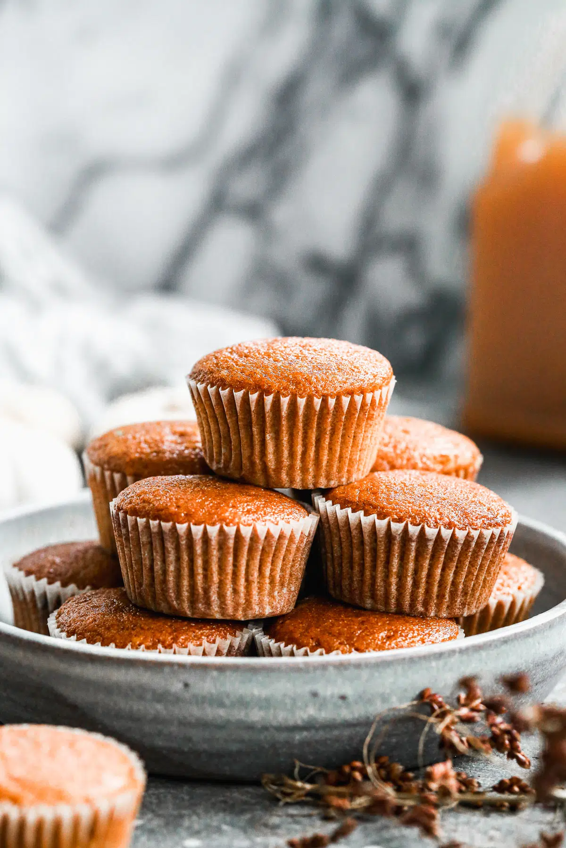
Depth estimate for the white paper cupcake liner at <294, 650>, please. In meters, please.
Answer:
0.470 meters
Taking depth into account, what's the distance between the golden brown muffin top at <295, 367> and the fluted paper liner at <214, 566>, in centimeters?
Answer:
7.3 centimeters
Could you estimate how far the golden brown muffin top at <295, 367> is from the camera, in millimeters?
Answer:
499 millimeters
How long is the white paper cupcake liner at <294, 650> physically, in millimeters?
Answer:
67 millimeters
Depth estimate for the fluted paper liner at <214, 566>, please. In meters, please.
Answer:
0.479 meters
